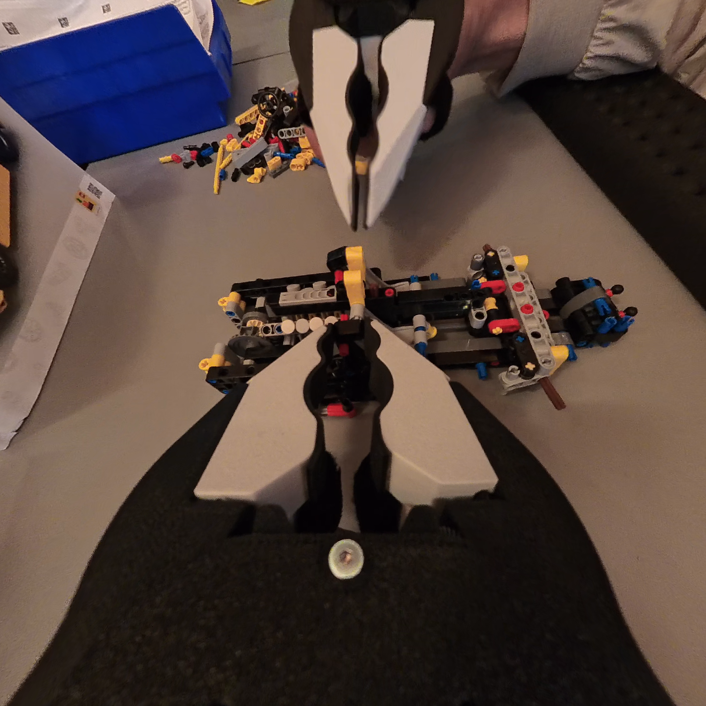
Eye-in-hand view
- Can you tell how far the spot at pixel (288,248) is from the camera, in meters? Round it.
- 0.25 meters
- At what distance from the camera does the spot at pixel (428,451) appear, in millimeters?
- 73 millimeters
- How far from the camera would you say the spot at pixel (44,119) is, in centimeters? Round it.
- 32 centimeters
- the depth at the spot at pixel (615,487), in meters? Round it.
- 0.14 meters
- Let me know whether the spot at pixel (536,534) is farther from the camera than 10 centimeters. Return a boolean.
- false
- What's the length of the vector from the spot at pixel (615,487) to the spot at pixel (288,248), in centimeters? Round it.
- 26 centimeters
